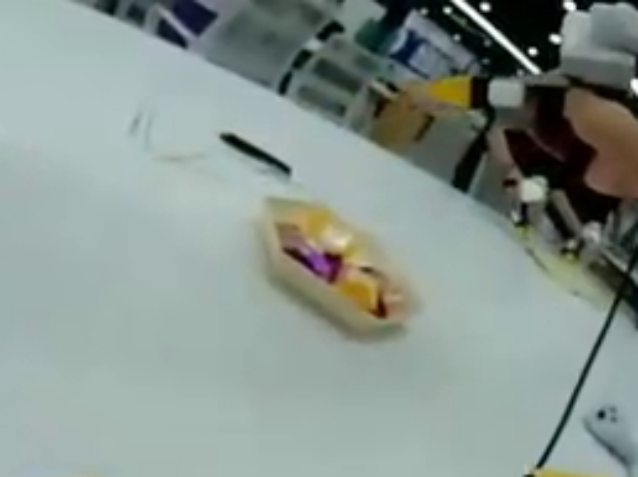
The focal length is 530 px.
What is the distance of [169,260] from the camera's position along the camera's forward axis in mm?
435

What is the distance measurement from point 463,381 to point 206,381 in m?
0.335

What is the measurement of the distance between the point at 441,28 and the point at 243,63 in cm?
397.8

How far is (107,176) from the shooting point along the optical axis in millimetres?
484

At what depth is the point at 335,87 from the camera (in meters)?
3.250

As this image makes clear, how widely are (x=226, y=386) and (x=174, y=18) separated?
1.790 metres

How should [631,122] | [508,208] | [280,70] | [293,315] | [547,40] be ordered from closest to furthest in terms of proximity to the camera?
1. [631,122]
2. [293,315]
3. [508,208]
4. [280,70]
5. [547,40]

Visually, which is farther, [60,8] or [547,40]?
[547,40]

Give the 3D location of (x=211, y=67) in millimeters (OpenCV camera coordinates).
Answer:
(-237, -379, 1104)

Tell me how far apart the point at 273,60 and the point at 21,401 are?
199.2cm

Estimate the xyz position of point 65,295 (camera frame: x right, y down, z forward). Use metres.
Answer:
(-0.172, 0.039, 0.327)

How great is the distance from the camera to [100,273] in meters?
0.366

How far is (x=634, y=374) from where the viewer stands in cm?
112.0

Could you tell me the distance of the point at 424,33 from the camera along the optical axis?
526.9 centimetres

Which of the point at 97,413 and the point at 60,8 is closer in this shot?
the point at 97,413

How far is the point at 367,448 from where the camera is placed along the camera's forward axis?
1.249 feet

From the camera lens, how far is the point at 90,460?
9.45 inches

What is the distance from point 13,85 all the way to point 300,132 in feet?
2.074

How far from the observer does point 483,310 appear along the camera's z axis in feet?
2.651

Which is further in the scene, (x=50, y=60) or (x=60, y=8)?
(x=60, y=8)

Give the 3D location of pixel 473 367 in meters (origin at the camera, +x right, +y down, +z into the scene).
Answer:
(0.190, 0.158, 0.612)

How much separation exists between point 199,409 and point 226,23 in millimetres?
1688

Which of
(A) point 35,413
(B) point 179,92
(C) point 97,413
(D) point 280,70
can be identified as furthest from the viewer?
(D) point 280,70
